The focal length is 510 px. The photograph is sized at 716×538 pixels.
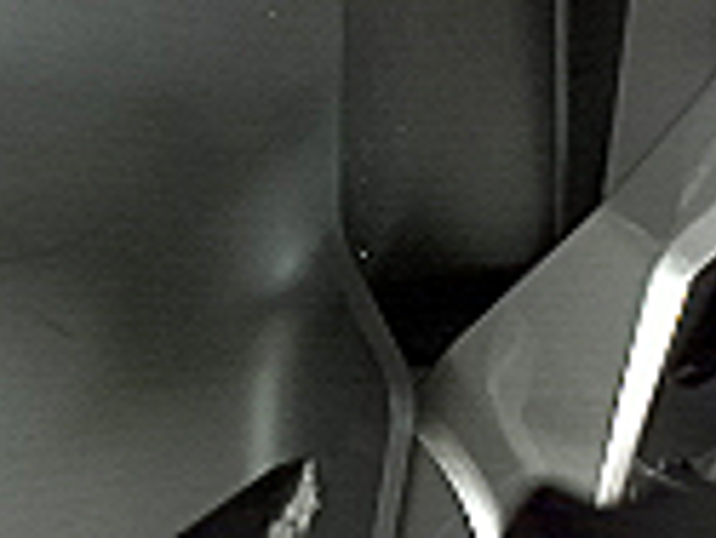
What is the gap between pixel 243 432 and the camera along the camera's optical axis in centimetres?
18.6

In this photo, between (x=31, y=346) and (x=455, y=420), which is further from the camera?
(x=455, y=420)

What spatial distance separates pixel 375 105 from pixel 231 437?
15.7 centimetres

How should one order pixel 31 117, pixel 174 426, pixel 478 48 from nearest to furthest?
pixel 31 117, pixel 174 426, pixel 478 48

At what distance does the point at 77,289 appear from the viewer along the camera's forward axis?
0.490 ft

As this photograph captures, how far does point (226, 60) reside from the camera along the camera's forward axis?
164 mm

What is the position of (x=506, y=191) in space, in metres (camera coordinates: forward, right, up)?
(0.298, 0.087, 0.045)

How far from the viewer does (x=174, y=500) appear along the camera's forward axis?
6.95 inches

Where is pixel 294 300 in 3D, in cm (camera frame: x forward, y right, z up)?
(18.6, -2.2, -1.1)

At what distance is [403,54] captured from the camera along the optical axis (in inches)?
9.75

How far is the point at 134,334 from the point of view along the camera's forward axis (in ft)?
0.526

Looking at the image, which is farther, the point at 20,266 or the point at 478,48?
the point at 478,48

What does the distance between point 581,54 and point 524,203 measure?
3.76 inches

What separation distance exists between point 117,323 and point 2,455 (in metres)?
0.047

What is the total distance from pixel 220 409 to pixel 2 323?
0.233 feet

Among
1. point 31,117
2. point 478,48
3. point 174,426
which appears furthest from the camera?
point 478,48

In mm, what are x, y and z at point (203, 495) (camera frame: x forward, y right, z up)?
(182, -55, -81)

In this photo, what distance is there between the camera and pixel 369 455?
0.181m

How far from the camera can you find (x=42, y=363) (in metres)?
0.147

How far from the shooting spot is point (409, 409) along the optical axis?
176 millimetres

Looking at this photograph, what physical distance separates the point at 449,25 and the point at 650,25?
0.442ft

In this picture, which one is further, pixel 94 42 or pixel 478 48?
pixel 478 48

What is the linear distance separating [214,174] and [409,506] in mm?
143
